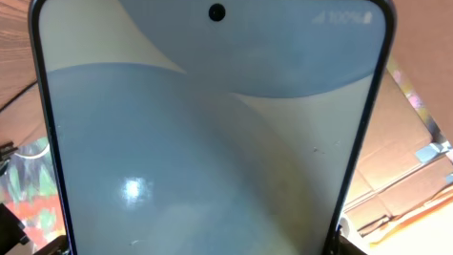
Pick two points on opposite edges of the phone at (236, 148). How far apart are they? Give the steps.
Actual size ≈ 7.5 cm
Edges: (51, 145), (358, 151)
Size in pixels = √((358 − 51)² + (151 − 145)²) = 307 px
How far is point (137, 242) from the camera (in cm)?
8.8
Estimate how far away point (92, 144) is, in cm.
7.6
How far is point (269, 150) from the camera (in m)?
0.076
